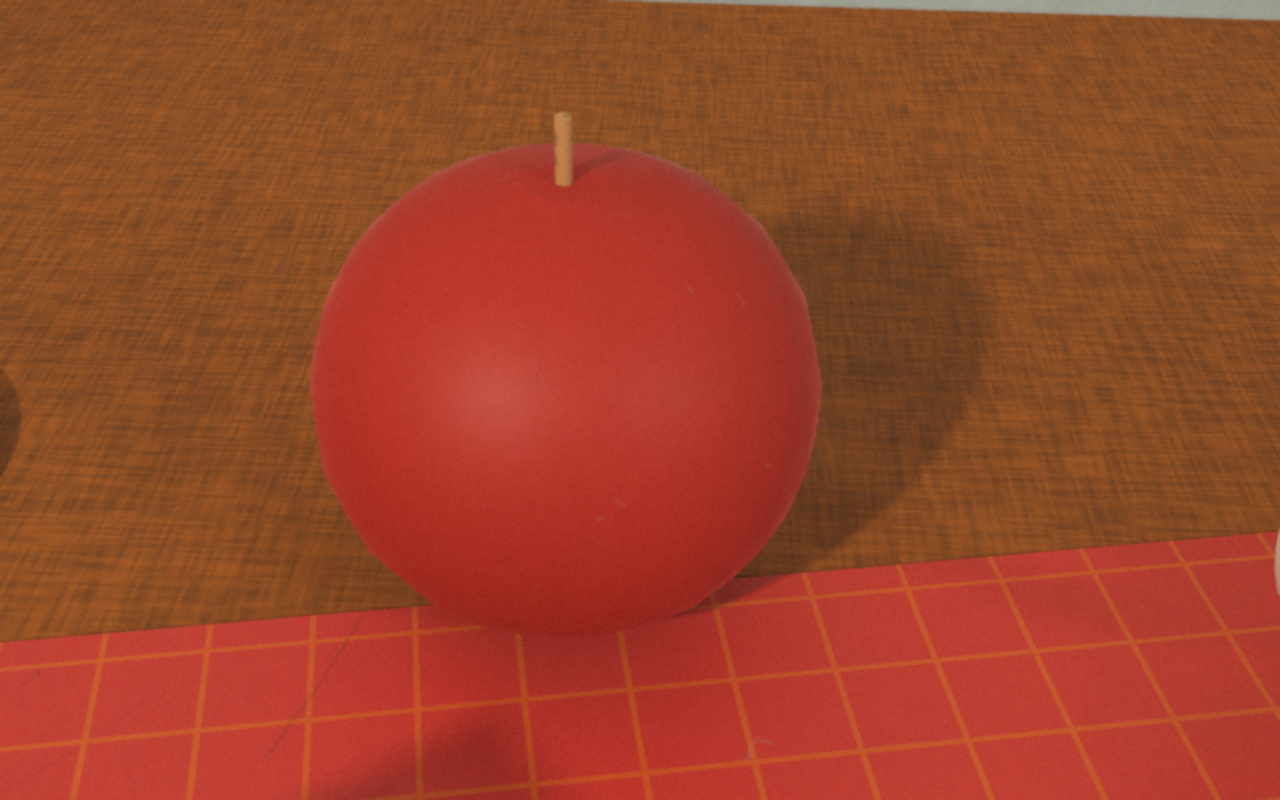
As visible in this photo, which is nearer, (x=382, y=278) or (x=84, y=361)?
(x=382, y=278)

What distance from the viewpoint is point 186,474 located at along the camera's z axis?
27.5cm

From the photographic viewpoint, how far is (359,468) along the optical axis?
0.210 metres

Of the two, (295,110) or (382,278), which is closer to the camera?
(382,278)

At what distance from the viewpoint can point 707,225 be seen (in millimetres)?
213

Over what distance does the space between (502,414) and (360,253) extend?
39 mm

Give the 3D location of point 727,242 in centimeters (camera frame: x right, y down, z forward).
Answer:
(1.2, -2.2, 21.2)

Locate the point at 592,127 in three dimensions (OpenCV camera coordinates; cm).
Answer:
(-1.2, -7.1, 39.0)

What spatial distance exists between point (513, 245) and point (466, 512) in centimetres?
3.7

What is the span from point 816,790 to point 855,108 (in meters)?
0.230

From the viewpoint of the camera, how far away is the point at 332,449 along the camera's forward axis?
0.706 ft

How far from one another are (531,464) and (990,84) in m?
0.262

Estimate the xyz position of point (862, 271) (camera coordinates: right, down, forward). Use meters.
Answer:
(0.050, -0.029, 0.335)

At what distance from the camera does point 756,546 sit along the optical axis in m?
0.222

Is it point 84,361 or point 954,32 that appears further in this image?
point 954,32

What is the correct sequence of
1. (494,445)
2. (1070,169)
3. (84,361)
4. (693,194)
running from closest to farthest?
(494,445) < (693,194) < (84,361) < (1070,169)

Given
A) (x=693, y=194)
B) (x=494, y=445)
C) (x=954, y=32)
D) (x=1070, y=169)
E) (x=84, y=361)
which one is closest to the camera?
(x=494, y=445)

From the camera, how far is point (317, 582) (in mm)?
253

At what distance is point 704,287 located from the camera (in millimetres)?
204

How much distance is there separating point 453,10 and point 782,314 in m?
0.269

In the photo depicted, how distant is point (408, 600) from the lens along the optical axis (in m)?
0.250

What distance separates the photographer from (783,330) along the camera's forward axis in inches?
8.39

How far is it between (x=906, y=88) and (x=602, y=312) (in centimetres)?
23.9
